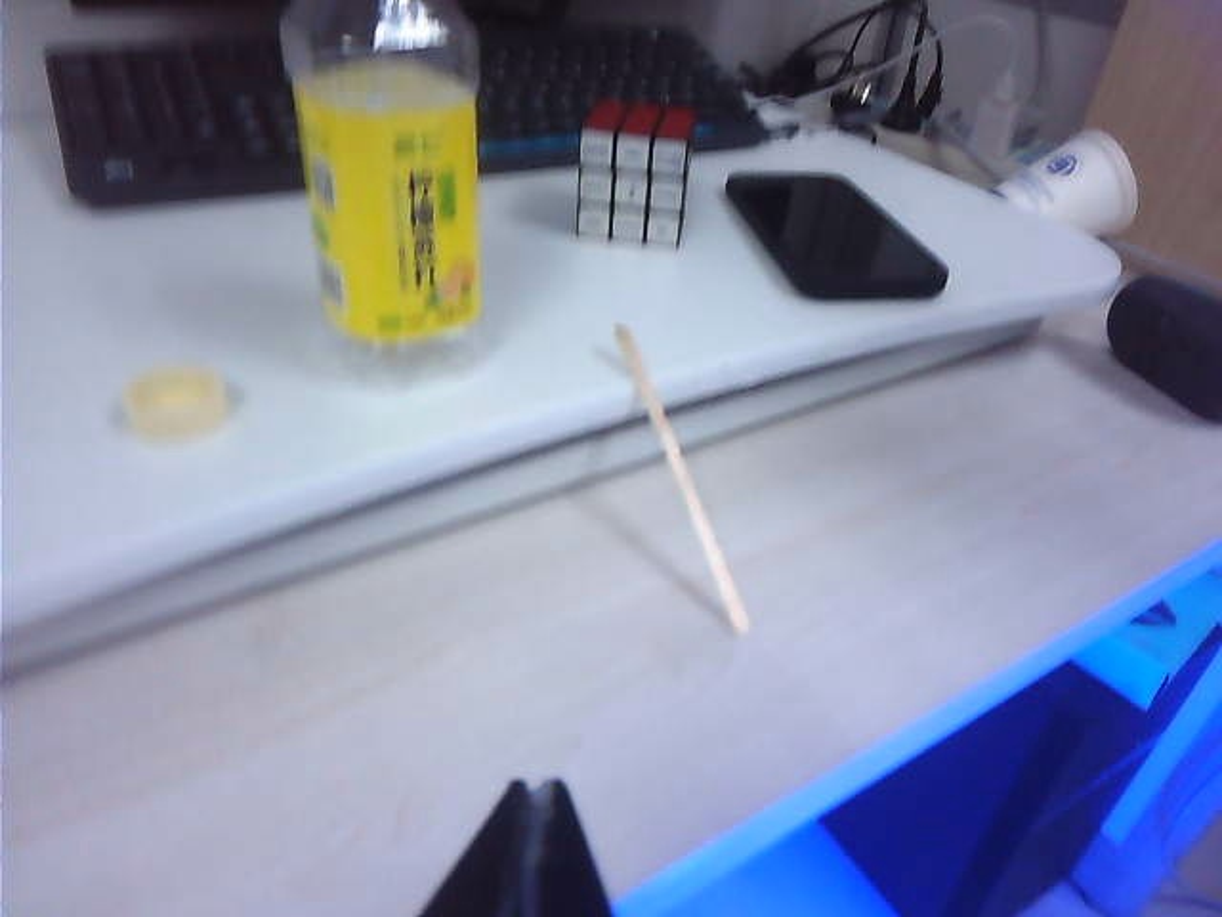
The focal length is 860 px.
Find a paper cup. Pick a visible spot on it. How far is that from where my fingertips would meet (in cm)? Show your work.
Where the fingertips would meet: at (542, 808), depth ≈ 9.5 cm
Paper cup: at (1083, 186), depth ≈ 58.0 cm
Forward = object depth - fingertip depth = 58.0 - 9.5 = 48.5 cm
Right of the fingertips ≈ 31.3 cm
Down from the fingertips ≈ -22.1 cm
Distance = √(forward² + right² + down²) = √(48.5² + 31.3² + (-22.1)²) = 61.8 cm
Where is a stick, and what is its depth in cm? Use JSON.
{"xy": [732, 600], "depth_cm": 33.8}
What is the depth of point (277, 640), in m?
0.31
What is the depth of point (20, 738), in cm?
27.0
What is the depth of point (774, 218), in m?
0.49
